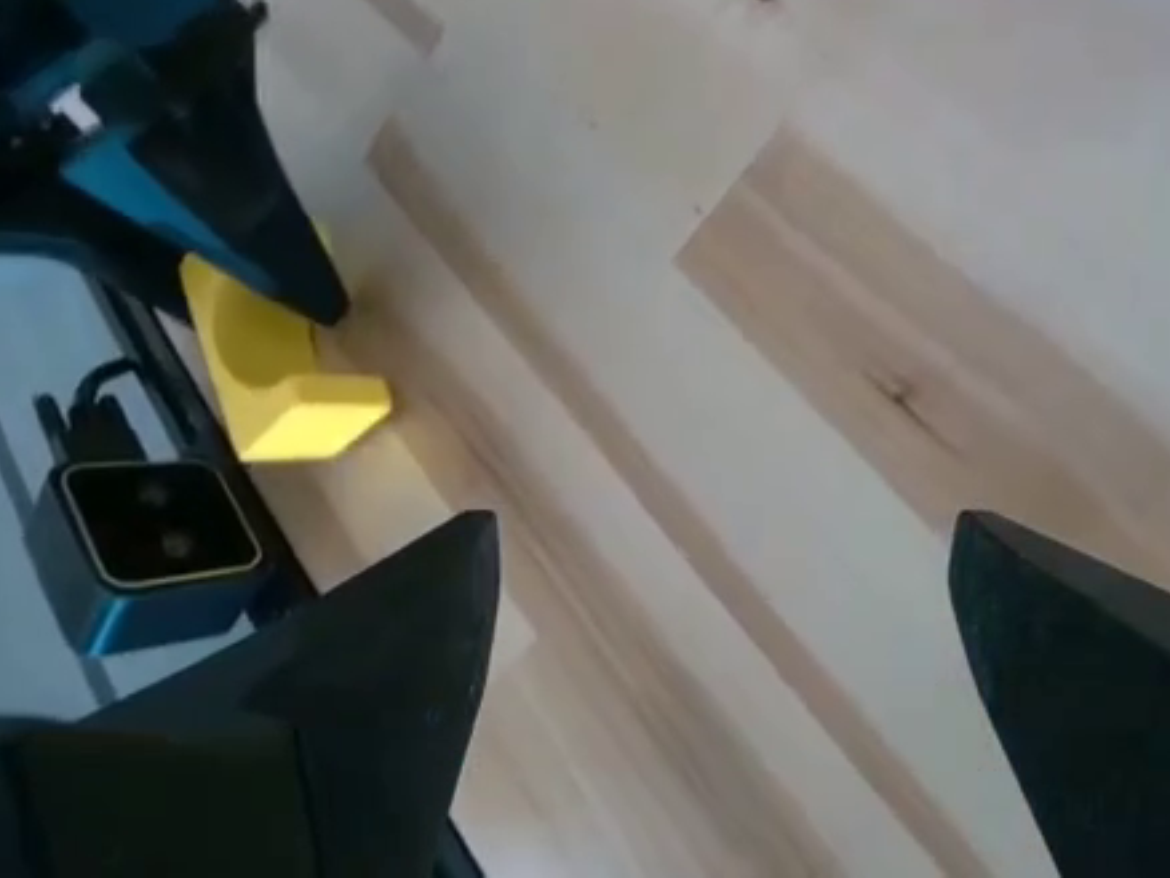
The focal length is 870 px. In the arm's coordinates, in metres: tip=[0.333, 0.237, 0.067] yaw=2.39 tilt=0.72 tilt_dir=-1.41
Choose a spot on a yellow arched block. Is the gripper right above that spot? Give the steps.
Yellow arched block: at (300, 412)
Where the gripper would land: (910, 518)
Offset right in the image ≈ -0.137 m
Offset up in the image ≈ 0.022 m
Image right, in the arm's axes = (cos(yaw), sin(yaw)) = (cos(2.39), sin(2.39)) = (-0.731, 0.683)
Image up, in the arm's axes = (-sin(yaw), cos(yaw)) = (-0.683, -0.731)
Move = offset right · image right + offset up · image up = -0.137 · (-0.731, 0.683) + 0.022 · (-0.683, -0.731) = (0.085, -0.110) m
New position = tip + move = (0.333, 0.237) + (0.085, -0.110) = (0.418, 0.127) m
Distance to move = √(0.085² + (-0.110)²) = 0.139 m
Lined up (within 0.02 m)? 0.139 ≥ 0.02, so no
